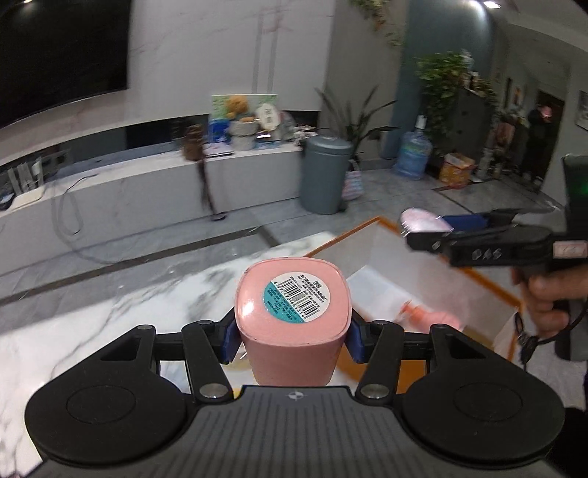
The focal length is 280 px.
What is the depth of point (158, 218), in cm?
121.5
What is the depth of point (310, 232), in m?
1.35
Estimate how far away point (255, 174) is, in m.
1.39
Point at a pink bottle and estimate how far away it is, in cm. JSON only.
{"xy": [421, 319], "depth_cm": 38.2}
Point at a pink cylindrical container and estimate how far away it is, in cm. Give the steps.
Position in the image: (293, 304)
Opposite edges: (236, 322), (350, 322)
Size in pixels = 350 - 236 = 114 px
True size ≈ 4.6 cm
Depth = focal length * true size / size in pixels = 280 * 4.6 / 114 = 11.3 cm
